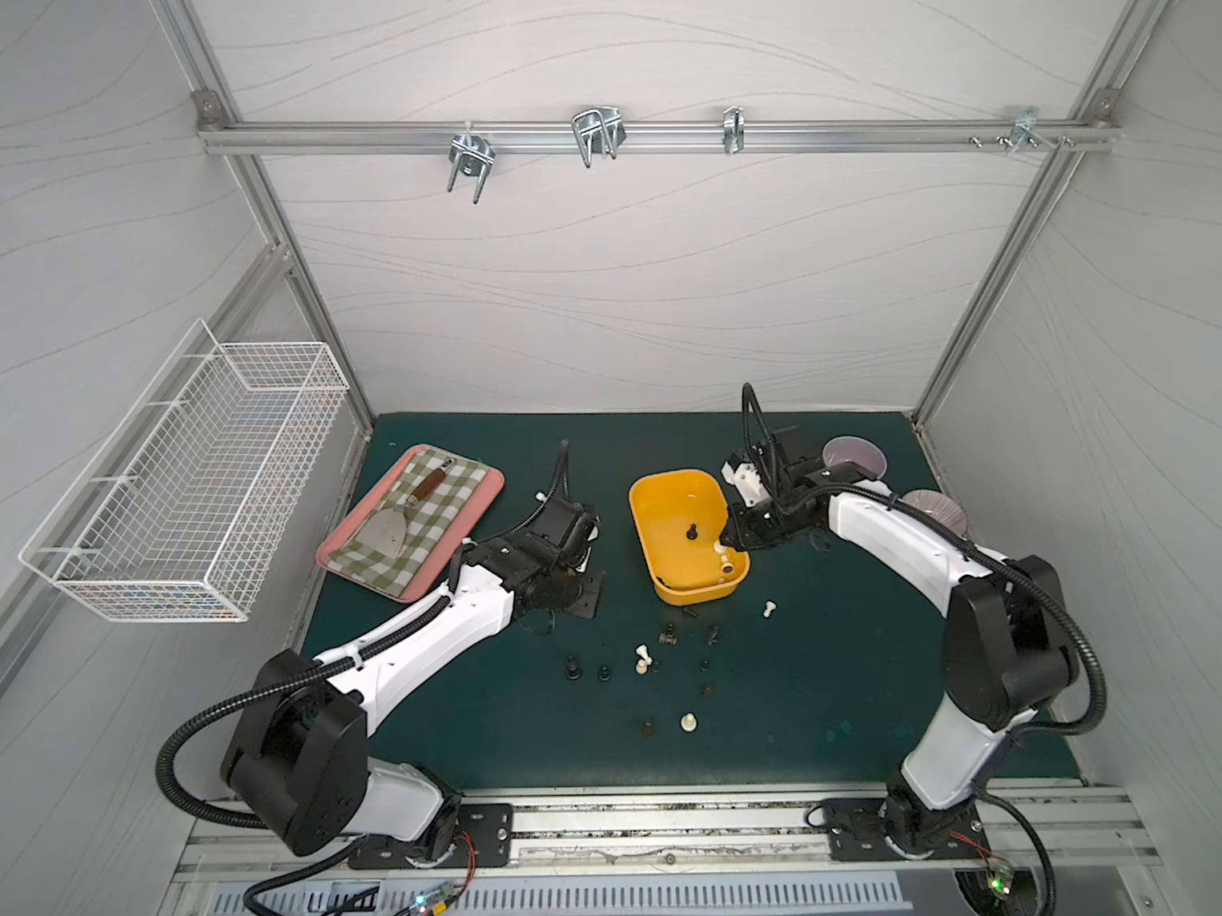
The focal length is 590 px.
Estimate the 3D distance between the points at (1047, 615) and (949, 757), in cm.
19.6
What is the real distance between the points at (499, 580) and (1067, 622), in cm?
47.6
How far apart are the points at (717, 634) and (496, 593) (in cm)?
46.6
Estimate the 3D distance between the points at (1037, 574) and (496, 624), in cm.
48.4
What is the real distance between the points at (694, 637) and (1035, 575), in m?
0.52
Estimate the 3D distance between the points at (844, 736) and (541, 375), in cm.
82.9
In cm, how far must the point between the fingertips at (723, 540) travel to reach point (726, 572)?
10.3
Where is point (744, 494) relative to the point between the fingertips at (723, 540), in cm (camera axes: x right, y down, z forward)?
1.7, -7.4, -7.5
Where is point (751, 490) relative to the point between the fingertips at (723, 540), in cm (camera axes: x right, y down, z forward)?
3.0, -8.0, -6.6
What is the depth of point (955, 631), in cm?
49.8
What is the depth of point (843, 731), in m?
0.84
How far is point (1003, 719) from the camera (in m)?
0.49
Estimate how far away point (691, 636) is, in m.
0.93
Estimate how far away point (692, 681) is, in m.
0.88
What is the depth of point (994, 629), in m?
0.48
